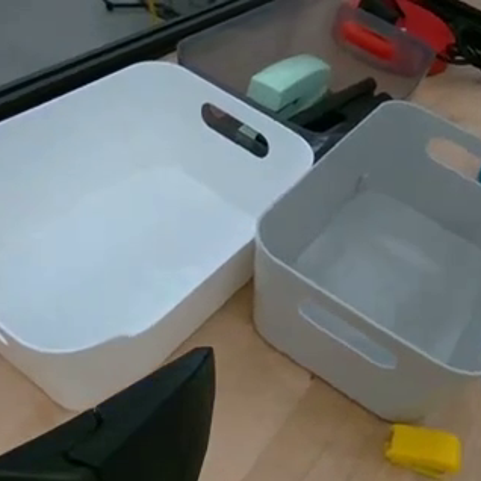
the small yellow block at pixel (424, 448) long side (meters) ... 0.038
the small yellow block at pixel (424, 448) width across (meters) ... 0.024
lens-to-small yellow block at pixel (424, 448) distance (meters) ... 0.259
